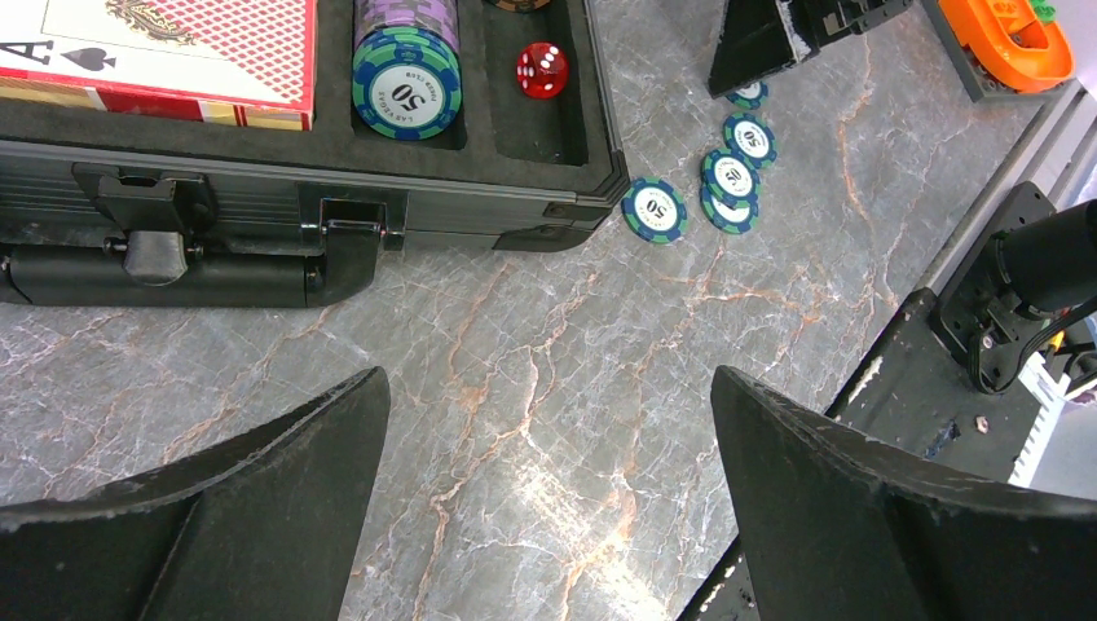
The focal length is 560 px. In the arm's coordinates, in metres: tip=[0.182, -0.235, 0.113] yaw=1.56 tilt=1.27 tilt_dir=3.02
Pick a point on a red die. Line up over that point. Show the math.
Red die: at (542, 64)
Going straight down, the gripper lands at: (472, 437)
Offset right in the image ≈ 0.010 m
Offset up in the image ≈ 0.154 m
Image right, in the arm's axes = (cos(yaw), sin(yaw)) = (cos(1.56), sin(1.56)) = (0.011, 1.000)
Image up, in the arm's axes = (-sin(yaw), cos(yaw)) = (-1.000, 0.011)
Move = offset right · image right + offset up · image up = 0.010 · (0.011, 1.000) + 0.154 · (-1.000, 0.011) = (-0.154, 0.012) m
Goal = tip + move = (0.182, -0.235) + (-0.154, 0.012) = (0.028, -0.223) m
Length of the move = √((-0.154)² + 0.012²) = 0.154 m
Lined up already (within 0.02 m)? 0.154 ≥ 0.02, so no
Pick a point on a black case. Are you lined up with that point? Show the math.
Black case: at (146, 199)
Going straight down, the gripper lands at: (472, 437)
Offset right in the image ≈ -0.115 m
Offset up in the image ≈ 0.055 m
Image right, in the arm's axes = (cos(yaw), sin(yaw)) = (cos(1.56), sin(1.56)) = (0.011, 1.000)
Image up, in the arm's axes = (-sin(yaw), cos(yaw)) = (-1.000, 0.011)
Move = offset right · image right + offset up · image up = -0.115 · (0.011, 1.000) + 0.055 · (-1.000, 0.011) = (-0.056, -0.114) m
Goal = tip + move = (0.182, -0.235) + (-0.056, -0.114) = (0.126, -0.349) m
Length of the move = √((-0.056)² + (-0.114)²) = 0.127 m
Lined up (within 0.02 m)? 0.127 ≥ 0.02, so no
